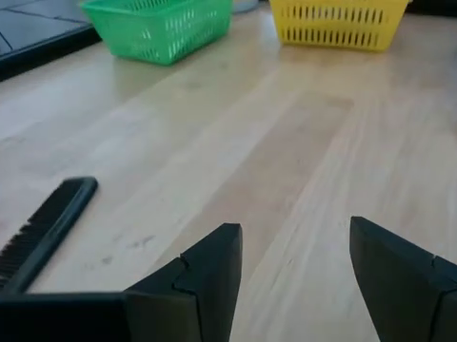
[request] Is the black comb at <40, 233> inside 6cm of the manipulator's finger tips? Yes or no?
[reply] No.
